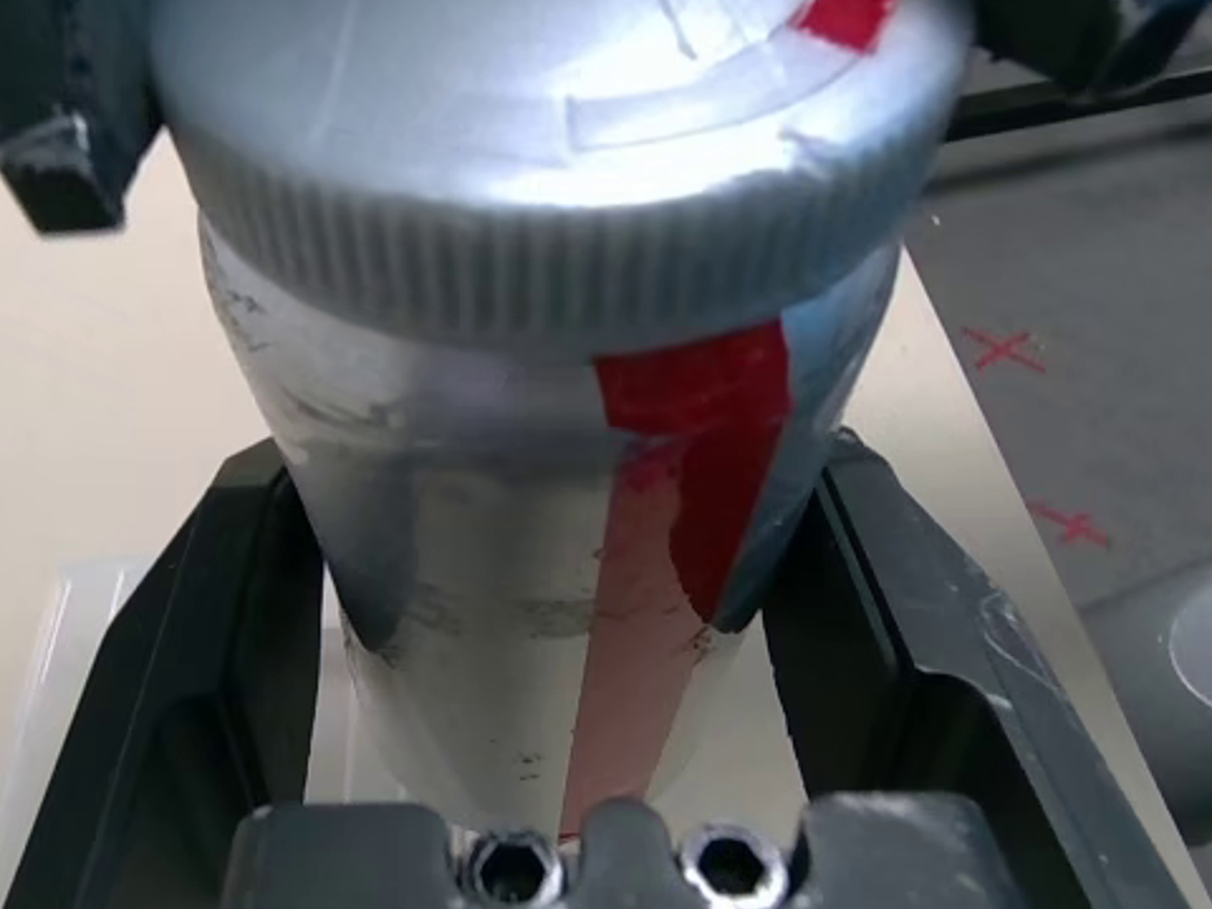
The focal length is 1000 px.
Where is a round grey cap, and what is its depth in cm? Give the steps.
Pixel: (597, 77)
Opposite edges: (155, 75), (960, 75)
Apparent size = 960 − 155 = 805 px
Actual size ≈ 5.4 cm
Depth = focal length × actual size ÷ apparent size = 1000 × 5.4 ÷ 805 = 6.7 cm
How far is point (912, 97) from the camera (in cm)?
6.2
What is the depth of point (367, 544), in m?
0.092
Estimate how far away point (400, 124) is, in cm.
6.3
